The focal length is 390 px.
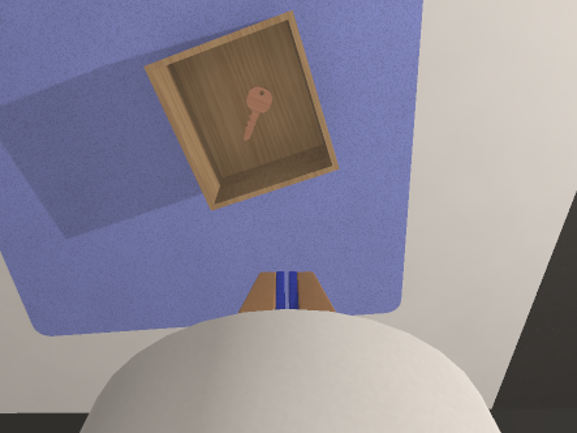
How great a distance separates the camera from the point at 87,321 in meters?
0.441

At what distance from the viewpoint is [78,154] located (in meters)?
0.354

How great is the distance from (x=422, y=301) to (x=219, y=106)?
0.304 metres

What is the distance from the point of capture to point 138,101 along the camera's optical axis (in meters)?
0.335

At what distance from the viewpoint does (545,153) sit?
0.371 m

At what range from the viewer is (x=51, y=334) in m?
0.447

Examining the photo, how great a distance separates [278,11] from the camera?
30.8 centimetres

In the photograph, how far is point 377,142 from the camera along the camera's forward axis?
360 mm

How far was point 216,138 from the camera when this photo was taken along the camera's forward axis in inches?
13.75

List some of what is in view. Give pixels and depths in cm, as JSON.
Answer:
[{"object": "key", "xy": [257, 107], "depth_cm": 33.5}, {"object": "bin", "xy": [224, 112], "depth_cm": 33.9}]

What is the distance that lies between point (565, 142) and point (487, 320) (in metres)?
0.212

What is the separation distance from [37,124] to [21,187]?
0.219 ft

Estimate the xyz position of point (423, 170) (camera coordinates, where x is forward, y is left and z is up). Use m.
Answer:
(0.374, -0.129, 0.044)

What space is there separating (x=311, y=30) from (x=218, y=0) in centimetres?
7.8

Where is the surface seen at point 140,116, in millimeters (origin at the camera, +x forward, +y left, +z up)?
(341, 131, 88)
